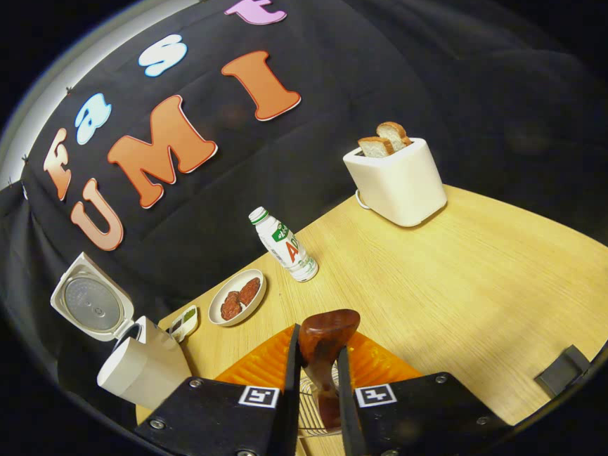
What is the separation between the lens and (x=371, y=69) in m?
0.579

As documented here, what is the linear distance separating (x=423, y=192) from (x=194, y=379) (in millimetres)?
412

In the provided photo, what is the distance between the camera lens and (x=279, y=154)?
68.5cm

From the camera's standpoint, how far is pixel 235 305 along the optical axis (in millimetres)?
525

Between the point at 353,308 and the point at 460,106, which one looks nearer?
the point at 353,308

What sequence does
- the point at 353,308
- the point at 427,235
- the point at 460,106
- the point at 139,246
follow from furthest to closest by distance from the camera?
1. the point at 139,246
2. the point at 460,106
3. the point at 427,235
4. the point at 353,308

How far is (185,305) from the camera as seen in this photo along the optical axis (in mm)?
752

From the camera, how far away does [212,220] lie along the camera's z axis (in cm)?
74.4

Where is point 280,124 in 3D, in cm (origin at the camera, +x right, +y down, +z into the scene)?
(-7.7, -37.2, 64.3)

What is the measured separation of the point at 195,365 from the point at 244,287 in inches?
11.01

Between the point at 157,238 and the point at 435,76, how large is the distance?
121.9cm

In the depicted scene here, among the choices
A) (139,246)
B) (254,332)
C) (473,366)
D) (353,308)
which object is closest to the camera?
(473,366)

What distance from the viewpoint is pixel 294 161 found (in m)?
0.701

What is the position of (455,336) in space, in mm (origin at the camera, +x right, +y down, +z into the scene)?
(173, 143, 189)

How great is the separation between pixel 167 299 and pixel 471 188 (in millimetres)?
1436

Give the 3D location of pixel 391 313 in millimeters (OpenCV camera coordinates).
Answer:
(122, 136, 280)

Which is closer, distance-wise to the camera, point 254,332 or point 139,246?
point 254,332

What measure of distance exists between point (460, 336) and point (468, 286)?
82 millimetres

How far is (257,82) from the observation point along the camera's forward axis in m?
0.572

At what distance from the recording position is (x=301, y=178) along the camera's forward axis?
0.727 m

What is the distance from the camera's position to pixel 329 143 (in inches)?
27.09

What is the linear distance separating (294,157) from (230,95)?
1.055ft

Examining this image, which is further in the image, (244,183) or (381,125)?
(244,183)
